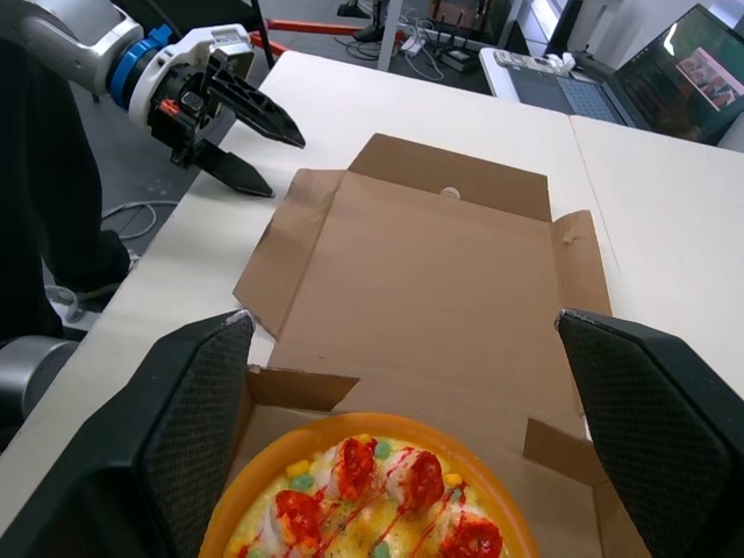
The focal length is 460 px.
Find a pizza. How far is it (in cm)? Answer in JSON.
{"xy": [376, 496], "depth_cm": 21.5}
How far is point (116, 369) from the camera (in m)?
0.270
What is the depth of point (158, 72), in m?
0.313
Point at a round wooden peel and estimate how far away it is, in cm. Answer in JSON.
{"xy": [303, 442], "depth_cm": 23.1}
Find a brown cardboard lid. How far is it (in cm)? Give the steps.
Location: (391, 159)
Endpoints: (362, 152), (547, 199)
Span in the image = sqrt((547 - 362)^2 + (199 - 152)^2) = 191 px
True span ≈ 18.0 cm
Distance from the camera = focal length * true span / span in the image = 460 * 18.0 / 191 = 43.4 cm
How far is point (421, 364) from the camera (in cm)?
30.6
